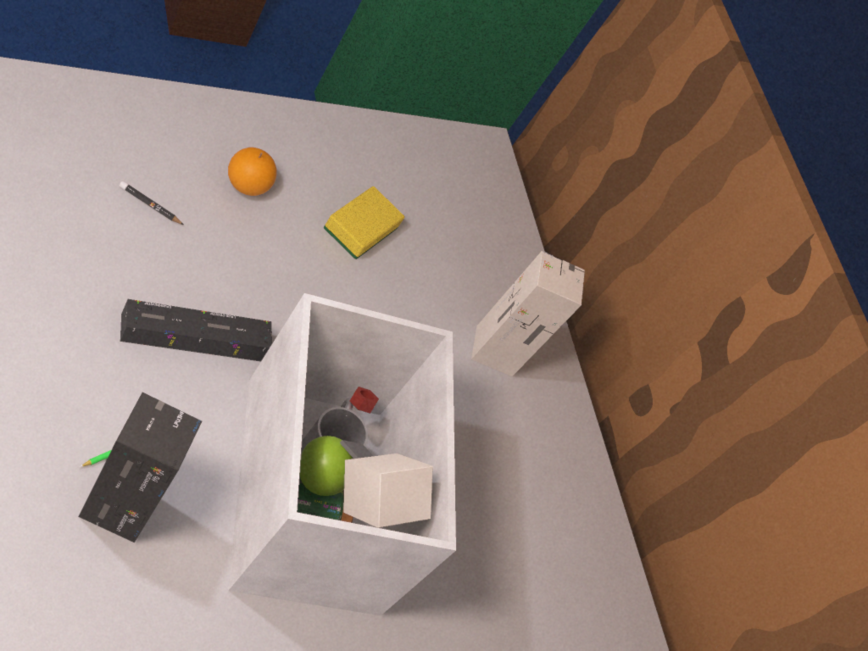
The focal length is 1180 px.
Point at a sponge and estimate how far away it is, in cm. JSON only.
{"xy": [364, 222], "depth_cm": 180.2}
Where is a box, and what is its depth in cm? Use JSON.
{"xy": [140, 467], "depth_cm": 127.8}
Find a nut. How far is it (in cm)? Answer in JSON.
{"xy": [364, 399], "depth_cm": 154.9}
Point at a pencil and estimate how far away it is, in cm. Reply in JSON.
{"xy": [149, 202], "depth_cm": 167.9}
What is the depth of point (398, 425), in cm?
158.1
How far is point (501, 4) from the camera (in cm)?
255.9
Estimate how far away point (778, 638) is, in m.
1.546
